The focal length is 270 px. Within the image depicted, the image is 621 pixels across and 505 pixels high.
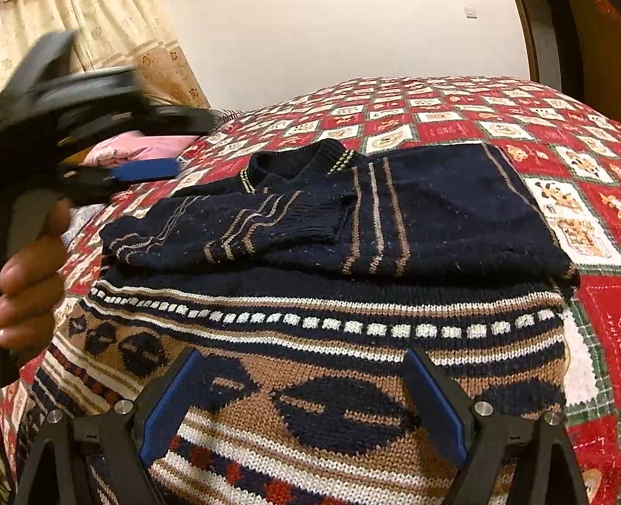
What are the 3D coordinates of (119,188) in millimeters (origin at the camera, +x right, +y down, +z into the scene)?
(-132, -48, 152)

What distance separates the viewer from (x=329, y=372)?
123 millimetres

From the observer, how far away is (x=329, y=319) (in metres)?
0.150

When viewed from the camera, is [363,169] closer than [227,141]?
Yes

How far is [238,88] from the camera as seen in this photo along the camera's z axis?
157.0 cm

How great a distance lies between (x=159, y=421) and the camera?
0.204 feet

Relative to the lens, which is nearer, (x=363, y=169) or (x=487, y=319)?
(x=487, y=319)

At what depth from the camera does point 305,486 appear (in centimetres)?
8.2

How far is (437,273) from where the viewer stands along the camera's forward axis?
14.1cm

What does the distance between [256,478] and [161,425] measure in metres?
0.057

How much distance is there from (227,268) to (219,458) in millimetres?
147

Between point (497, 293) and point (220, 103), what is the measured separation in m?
1.977

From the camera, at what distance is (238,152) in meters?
0.534

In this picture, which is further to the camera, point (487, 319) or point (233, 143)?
point (233, 143)

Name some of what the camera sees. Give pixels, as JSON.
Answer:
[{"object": "bed", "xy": [602, 217]}]

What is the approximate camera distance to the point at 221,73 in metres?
1.494

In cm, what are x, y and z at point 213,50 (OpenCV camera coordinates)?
(-62.4, -137.7, 138.5)

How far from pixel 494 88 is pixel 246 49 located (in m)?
1.550
